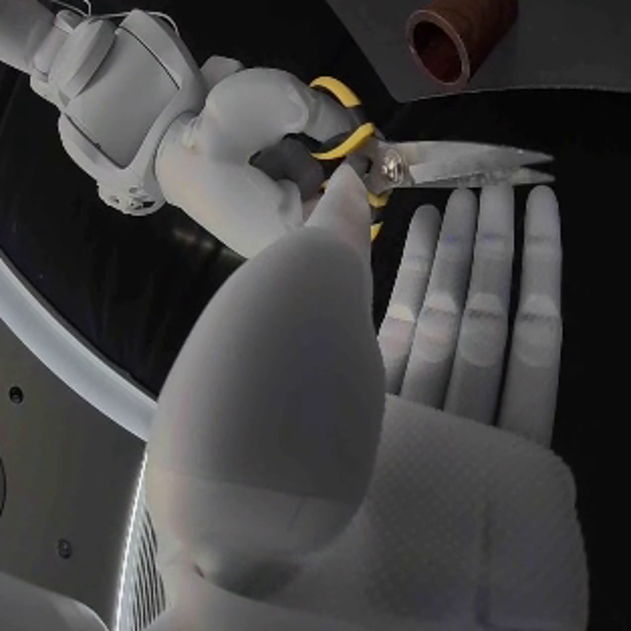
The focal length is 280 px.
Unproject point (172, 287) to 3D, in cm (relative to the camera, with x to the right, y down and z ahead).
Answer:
(-60.5, -8.0, 107.6)

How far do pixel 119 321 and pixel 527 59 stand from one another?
1443mm

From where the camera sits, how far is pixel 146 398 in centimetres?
120.6

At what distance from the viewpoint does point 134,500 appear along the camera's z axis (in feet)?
3.185

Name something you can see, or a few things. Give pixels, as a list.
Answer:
- scissors (458,156)

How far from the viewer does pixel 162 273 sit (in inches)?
41.01

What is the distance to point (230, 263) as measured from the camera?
109.6 centimetres

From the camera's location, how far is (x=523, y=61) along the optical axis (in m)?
0.209

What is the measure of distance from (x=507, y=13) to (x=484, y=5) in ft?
0.110

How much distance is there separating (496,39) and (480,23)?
0.030m

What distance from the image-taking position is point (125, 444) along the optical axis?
108.0cm

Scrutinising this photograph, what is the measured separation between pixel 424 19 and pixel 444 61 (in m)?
0.060

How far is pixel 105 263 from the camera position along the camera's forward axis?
95.6 centimetres

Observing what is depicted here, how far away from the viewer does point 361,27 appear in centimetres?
41.7

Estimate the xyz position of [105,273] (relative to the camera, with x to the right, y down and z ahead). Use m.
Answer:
(-0.887, -0.109, 0.971)
